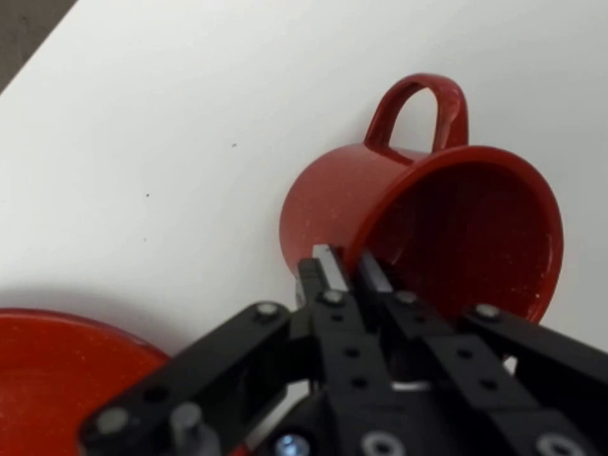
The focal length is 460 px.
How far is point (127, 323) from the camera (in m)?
0.266
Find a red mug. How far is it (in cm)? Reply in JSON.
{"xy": [456, 222], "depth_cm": 21.8}
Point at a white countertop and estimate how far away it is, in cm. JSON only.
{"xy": [102, 209], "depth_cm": 25.3}
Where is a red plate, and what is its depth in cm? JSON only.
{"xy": [39, 373], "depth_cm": 25.5}
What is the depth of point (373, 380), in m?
0.090
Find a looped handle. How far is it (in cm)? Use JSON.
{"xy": [453, 117], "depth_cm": 17.3}
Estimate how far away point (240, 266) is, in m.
0.263
